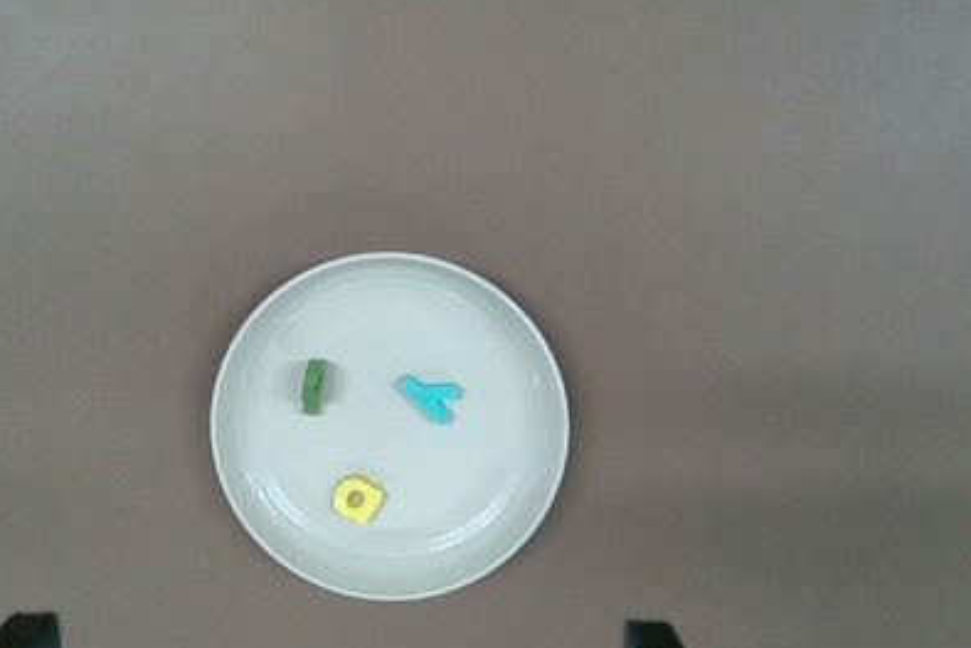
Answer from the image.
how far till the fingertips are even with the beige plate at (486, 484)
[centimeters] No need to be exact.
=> 38 centimeters
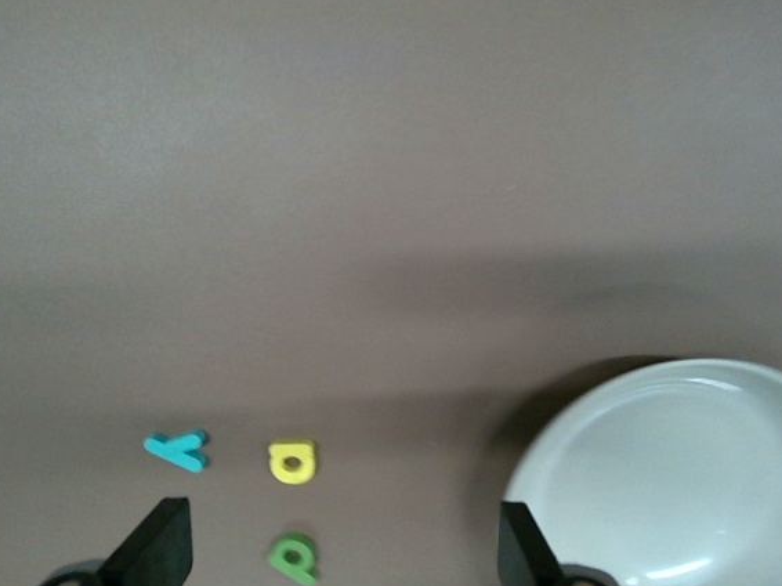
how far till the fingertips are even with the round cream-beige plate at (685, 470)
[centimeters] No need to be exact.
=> 14 centimeters
